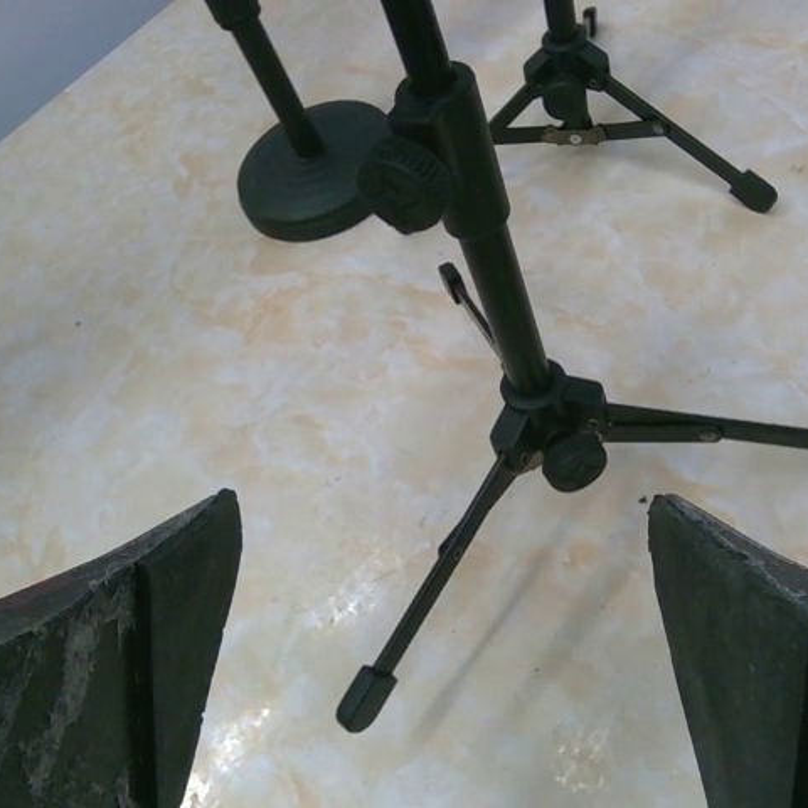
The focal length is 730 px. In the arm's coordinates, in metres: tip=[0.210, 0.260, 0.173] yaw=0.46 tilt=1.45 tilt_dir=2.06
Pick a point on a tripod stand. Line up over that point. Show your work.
Tripod stand: at (430, 177)
Spot straight below the gripper: (554, 684)
Offset right in the image ≈ 0.004 m
Offset up in the image ≈ 0.066 m
Image right, in the arm's axes = (cos(yaw), sin(yaw)) = (cos(0.46), sin(0.46)) = (0.896, 0.444)
Image up, in the arm's axes = (-sin(yaw), cos(yaw)) = (-0.444, 0.896)
Move = offset right × image right + offset up × image up = 0.004 × (0.896, 0.444) + 0.066 × (-0.444, 0.896) = (-0.026, 0.061) m
Target = tip + move = (0.210, 0.260) + (-0.026, 0.061) = (0.184, 0.321) m
Length of the move = √((-0.026)² + 0.061²) = 0.066 m
Already lined up (within 0.02 m)? 0.066 ≥ 0.02, so no
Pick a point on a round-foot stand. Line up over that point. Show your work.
Round-foot stand: at (302, 202)
Spot straight below the gripper: (554, 684)
Offset right in the image ≈ -0.127 m
Offset up in the image ≈ 0.274 m
Image right, in the arm's axes = (cos(yaw), sin(yaw)) = (cos(0.46), sin(0.46)) = (0.896, 0.444)
Image up, in the arm's axes = (-sin(yaw), cos(yaw)) = (-0.444, 0.896)
Move = offset right × image right + offset up × image up = -0.127 × (0.896, 0.444) + 0.274 × (-0.444, 0.896) = (-0.235, 0.189) m
Target = tip + move = (0.210, 0.260) + (-0.235, 0.189) = (-0.025, 0.449) m
Length of the move = √((-0.235)² + 0.189²) = 0.302 m
Already lined up (within 0.02 m)? 0.302 ≥ 0.02, so no
